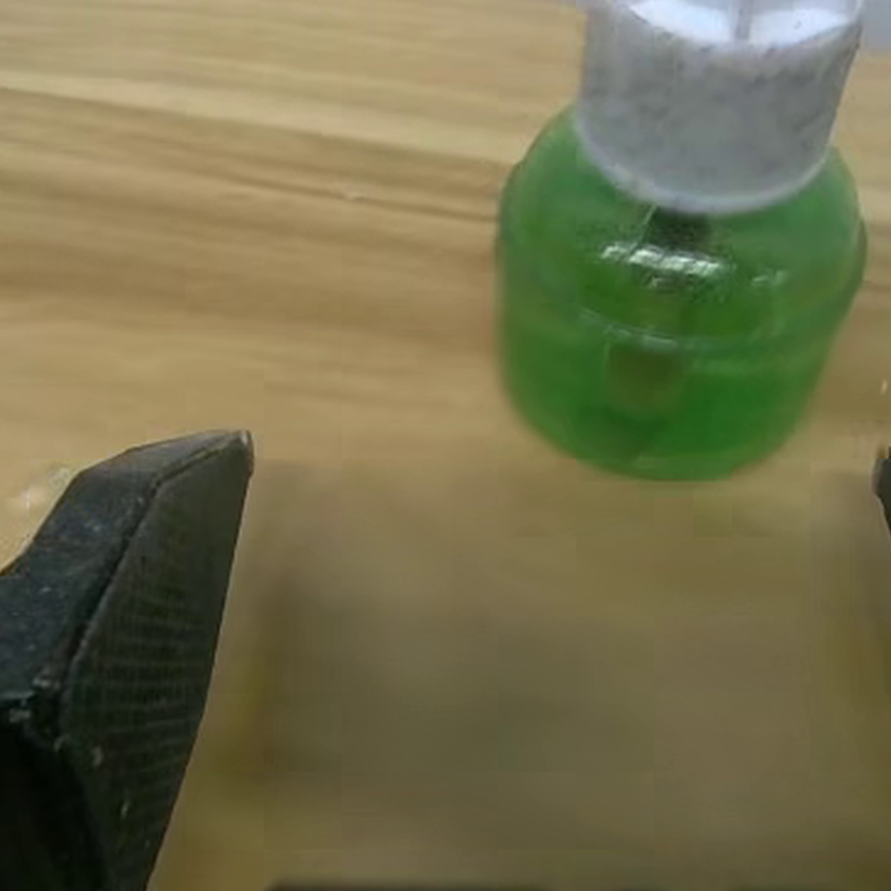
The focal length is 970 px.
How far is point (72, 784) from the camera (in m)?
0.061
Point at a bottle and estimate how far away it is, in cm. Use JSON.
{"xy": [679, 223], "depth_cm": 9.3}
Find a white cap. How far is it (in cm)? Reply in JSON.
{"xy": [723, 30], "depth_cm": 7.8}
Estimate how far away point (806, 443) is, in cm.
12.1
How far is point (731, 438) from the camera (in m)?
0.111
